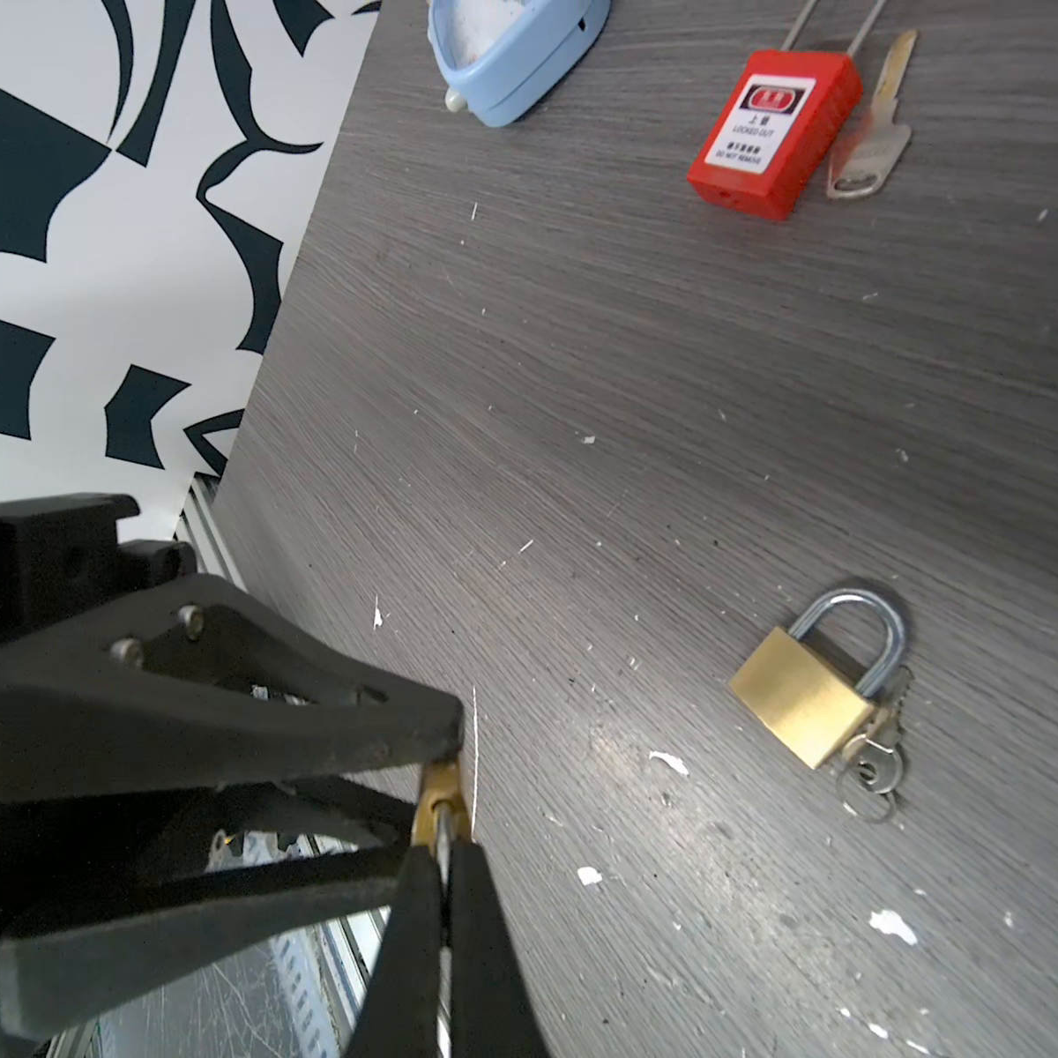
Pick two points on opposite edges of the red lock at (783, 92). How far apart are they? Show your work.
Physical size ≈ 4.0 cm
Edges: (745, 72), (841, 124)
Size in the image = √((841 - 745)² + (124 - 72)²) = 109 px
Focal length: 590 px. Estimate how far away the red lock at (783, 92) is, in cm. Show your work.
Depth = focal length × physical size / size in the image = 590 × 4.0 / 109 = 21.7 cm
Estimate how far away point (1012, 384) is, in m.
0.171
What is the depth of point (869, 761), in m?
0.181
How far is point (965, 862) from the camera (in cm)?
16.4
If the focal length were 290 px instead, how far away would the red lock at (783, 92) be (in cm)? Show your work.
Depth = focal length × physical size / size in the image = 290 × 4.0 / 109 = 10.6 cm
